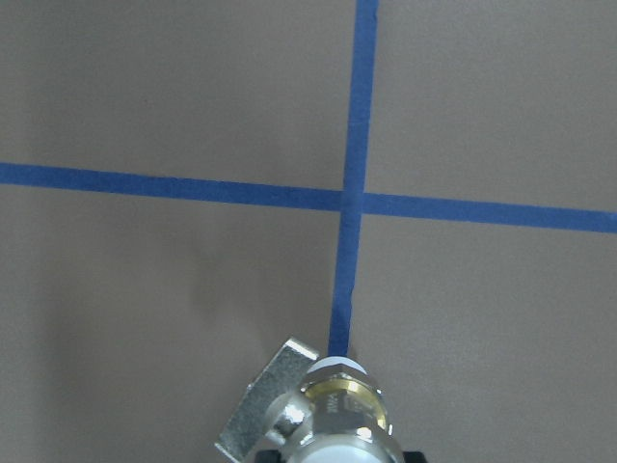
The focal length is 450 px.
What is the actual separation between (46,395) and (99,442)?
0.037m

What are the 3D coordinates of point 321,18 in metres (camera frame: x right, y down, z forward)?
(0.006, -0.096, 0.200)

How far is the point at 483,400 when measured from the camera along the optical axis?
228 mm

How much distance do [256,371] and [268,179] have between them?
97 millimetres

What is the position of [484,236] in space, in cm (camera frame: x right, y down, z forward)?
(8.4, 0.2, 21.4)

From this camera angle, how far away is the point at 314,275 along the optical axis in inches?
8.63

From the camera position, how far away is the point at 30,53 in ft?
0.669

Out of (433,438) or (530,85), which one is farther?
(433,438)

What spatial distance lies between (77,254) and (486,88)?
20.9cm

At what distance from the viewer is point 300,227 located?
21.5 centimetres

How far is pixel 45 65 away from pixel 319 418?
0.195 m

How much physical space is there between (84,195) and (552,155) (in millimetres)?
222

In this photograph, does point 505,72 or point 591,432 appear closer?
point 505,72

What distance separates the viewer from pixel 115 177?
0.213m

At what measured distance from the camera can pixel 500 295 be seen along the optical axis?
0.718 ft

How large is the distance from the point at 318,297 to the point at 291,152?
0.235ft

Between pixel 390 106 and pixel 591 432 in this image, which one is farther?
pixel 591 432

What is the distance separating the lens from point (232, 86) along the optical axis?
20.5cm

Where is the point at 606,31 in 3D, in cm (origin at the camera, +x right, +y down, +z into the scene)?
(13.3, -9.0, 19.8)

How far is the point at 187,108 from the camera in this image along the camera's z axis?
207 millimetres

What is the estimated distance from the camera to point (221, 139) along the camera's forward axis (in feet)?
0.686
